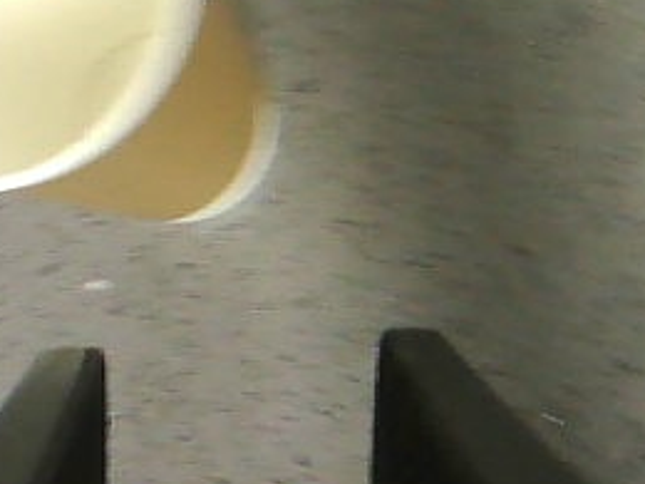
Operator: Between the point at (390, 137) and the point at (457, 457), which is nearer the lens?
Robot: point at (457, 457)
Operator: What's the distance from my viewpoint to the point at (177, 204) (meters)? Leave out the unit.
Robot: 0.321
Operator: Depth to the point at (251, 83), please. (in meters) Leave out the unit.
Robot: 0.346
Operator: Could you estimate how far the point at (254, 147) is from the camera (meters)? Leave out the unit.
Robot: 0.360
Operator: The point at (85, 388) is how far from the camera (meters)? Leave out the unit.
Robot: 0.106
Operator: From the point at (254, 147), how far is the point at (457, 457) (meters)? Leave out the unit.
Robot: 0.270
